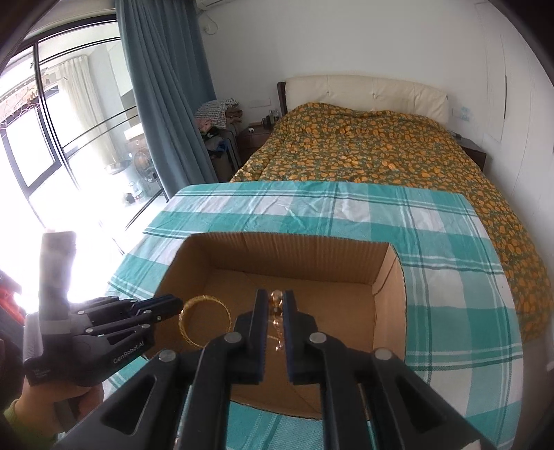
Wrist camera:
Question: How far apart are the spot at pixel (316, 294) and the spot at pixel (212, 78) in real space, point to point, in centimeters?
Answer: 262.6 centimeters

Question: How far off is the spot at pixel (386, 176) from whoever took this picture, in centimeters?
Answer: Looks like 101.9 centimeters.

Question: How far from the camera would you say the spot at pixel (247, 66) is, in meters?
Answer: It's about 1.700 meters away.

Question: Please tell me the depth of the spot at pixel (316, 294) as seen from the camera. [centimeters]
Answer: It's about 30.3 centimeters away.

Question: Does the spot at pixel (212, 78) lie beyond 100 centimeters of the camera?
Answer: Yep

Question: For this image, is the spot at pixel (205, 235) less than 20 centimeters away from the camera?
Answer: Nope

